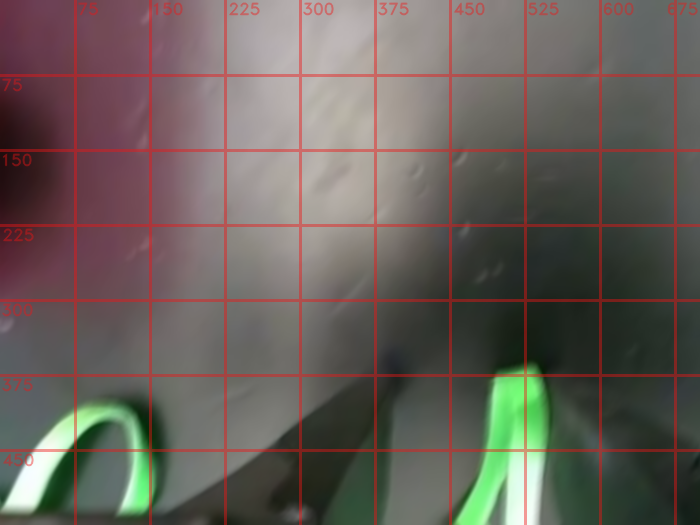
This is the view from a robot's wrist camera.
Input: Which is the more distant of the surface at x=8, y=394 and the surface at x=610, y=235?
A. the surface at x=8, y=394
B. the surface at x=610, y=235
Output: A
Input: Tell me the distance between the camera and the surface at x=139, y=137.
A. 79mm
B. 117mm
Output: B
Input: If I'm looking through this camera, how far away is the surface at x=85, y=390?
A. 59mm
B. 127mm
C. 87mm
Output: B
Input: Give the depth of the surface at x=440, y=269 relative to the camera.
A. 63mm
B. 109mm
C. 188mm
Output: B
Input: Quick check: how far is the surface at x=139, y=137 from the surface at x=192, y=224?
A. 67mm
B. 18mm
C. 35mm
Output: B
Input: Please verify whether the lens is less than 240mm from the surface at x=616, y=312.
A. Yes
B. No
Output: A
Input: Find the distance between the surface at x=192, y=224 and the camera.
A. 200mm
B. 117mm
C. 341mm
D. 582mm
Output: B
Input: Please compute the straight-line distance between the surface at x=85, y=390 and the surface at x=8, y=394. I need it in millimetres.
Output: 18mm
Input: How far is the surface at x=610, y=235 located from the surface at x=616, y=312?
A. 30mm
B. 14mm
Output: B
